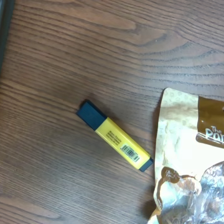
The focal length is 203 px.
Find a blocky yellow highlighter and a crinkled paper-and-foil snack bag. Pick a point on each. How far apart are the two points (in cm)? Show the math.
Blocky yellow highlighter: pixel (115, 144), depth ~ 25.5 cm
Crinkled paper-and-foil snack bag: pixel (215, 155), depth ~ 22.8 cm
Difference in the image plane ~ 11.2 cm
Depth difference = 25.5 - 22.8 = 2.7 cm
Straight-line distance = sqrt(difference in the image plane**2 + depth difference**2) = sqrt(11.2**2 + 2.7**2) = 11.5 cm
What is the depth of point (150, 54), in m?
0.252
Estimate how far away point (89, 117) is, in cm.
25.1
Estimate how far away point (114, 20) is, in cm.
25.0
